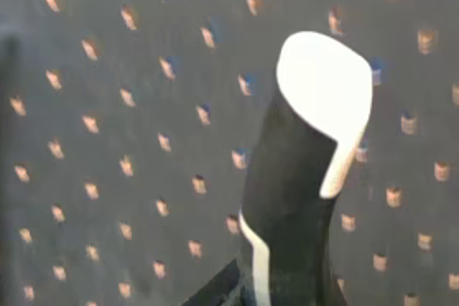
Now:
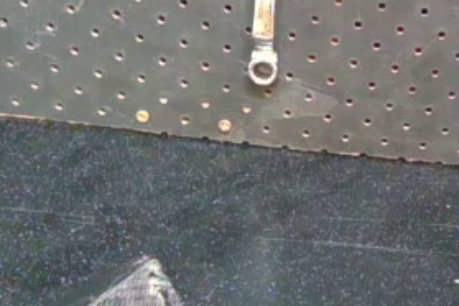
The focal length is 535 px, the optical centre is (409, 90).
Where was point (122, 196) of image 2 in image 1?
out of view
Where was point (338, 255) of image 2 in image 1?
out of view
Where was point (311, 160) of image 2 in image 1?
out of view
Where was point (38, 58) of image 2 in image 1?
out of view
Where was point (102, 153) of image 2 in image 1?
out of view
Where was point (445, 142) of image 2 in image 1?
out of view
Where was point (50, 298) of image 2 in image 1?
out of view
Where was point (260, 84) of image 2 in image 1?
out of view
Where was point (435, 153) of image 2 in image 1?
out of view
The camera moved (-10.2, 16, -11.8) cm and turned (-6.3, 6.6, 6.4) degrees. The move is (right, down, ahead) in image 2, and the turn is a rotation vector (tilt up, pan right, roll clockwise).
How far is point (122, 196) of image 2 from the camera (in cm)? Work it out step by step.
Same point in image 1: out of view, so can't triangulate
Estimated depth: about 31.3 cm
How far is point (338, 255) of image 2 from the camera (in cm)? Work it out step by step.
Same point in image 1: out of view, so can't triangulate
Estimated depth: about 30.2 cm
